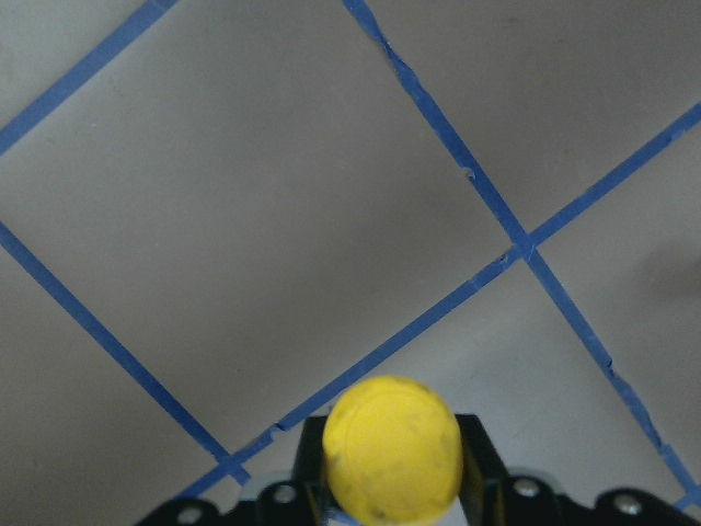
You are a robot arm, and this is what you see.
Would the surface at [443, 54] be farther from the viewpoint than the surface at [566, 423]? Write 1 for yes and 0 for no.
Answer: 0
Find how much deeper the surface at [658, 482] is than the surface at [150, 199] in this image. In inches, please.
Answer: 2.8 inches.
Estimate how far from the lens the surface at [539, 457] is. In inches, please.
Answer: 14.0 inches.
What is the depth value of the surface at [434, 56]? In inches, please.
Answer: 11.5 inches.
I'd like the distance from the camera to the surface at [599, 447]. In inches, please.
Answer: 14.1 inches.
